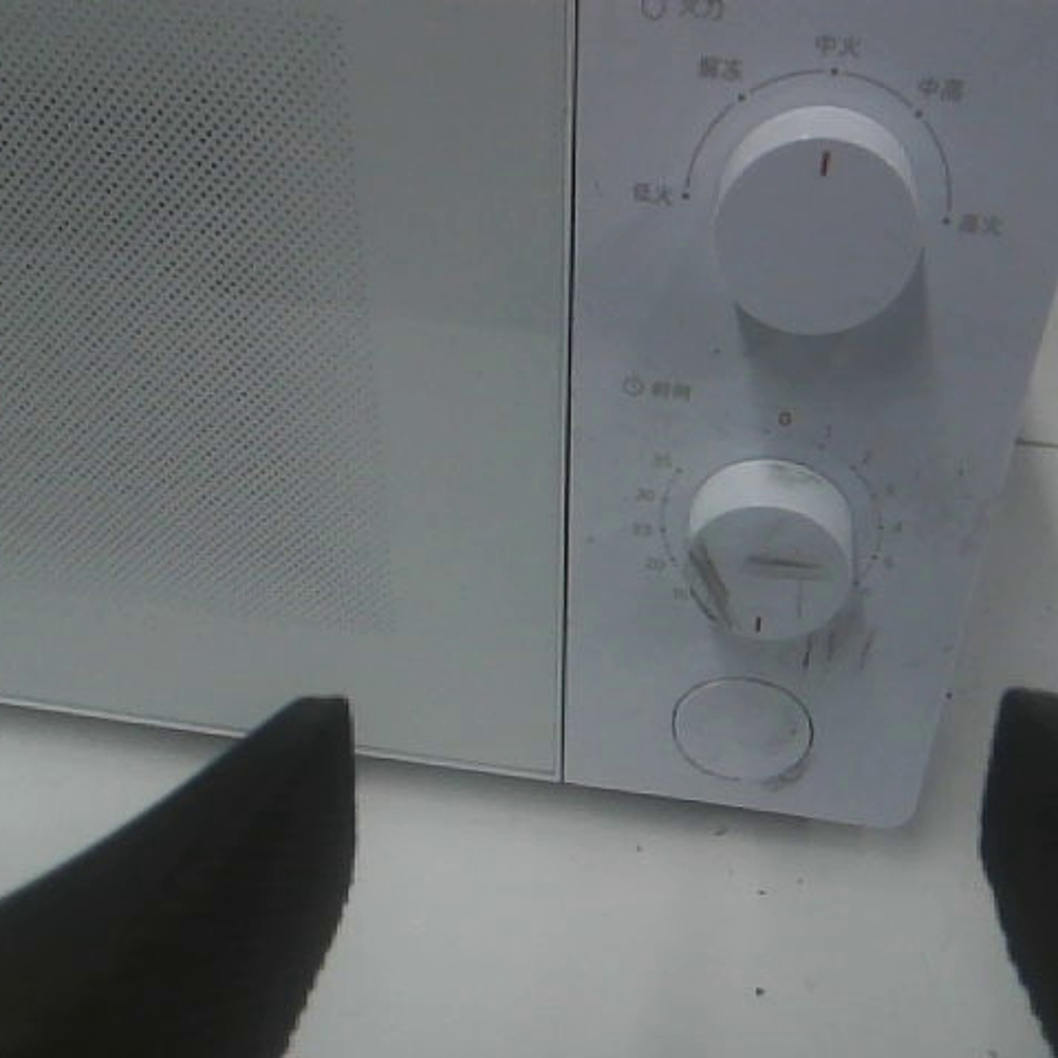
- When the round button at pixel (743,728) is dragged toward the photo's centre, which side of it trails, right or left?
= right
- Scanning this image right to left, as in Arabic, would you reach the round dial at pixel (816,230) before or after the centre?
= before
- Does the round dial at pixel (816,230) fall inside the right half of the frame?
= yes
